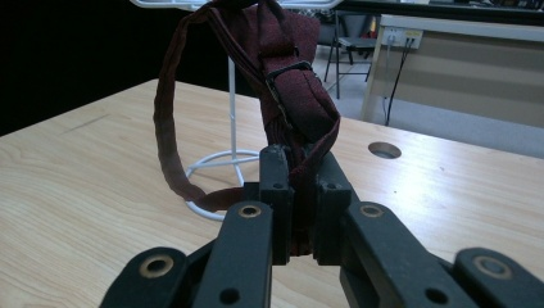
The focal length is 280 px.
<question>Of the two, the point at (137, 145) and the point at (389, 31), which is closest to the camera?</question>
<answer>The point at (137, 145).</answer>
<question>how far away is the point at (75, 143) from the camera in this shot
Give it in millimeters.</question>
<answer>426 mm.</answer>
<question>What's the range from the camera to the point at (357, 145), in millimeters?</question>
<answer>436 mm.</answer>
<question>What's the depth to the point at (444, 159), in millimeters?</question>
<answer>408 mm.</answer>
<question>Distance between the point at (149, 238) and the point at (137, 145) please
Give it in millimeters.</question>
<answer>193 mm.</answer>
